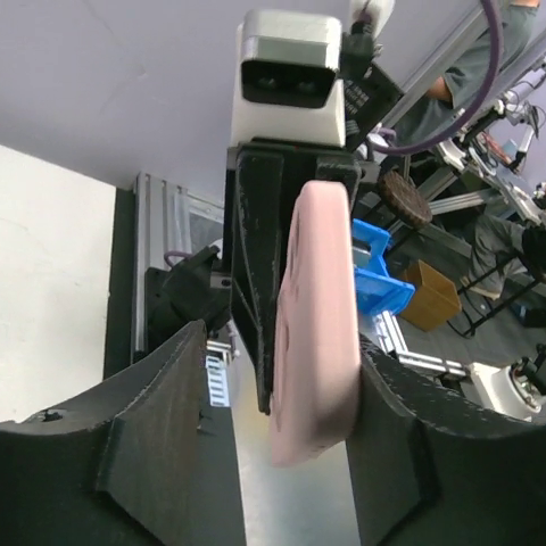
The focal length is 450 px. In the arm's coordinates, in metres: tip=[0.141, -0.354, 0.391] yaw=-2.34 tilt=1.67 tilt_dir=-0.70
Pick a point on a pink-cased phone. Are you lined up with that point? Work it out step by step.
Pink-cased phone: at (315, 344)
Going straight down, the gripper lands: below the picture
Error right in the picture ≈ -0.008 m
Error up in the picture ≈ -0.028 m (as if seen from straight overhead; perspective puts the point's pixel above the landing spot)
Picture right, in the arm's axes = (cos(yaw), sin(yaw)) = (cos(-2.34), sin(-2.34)) = (-0.696, -0.718)
Picture up, in the arm's axes = (-sin(yaw), cos(yaw)) = (0.718, -0.696)
Move = error right · picture right + error up · picture up = -0.008 · (-0.696, -0.718) + (-0.028) · (0.718, -0.696) = (-0.015, 0.025) m
Goal = tip + move = (0.141, -0.354) + (-0.015, 0.025) = (0.126, -0.329) m
Length of the move = √((-0.015)² + 0.025²) = 0.029 m
Lined up (within 0.02 m)? 0.029 ≥ 0.02, so no
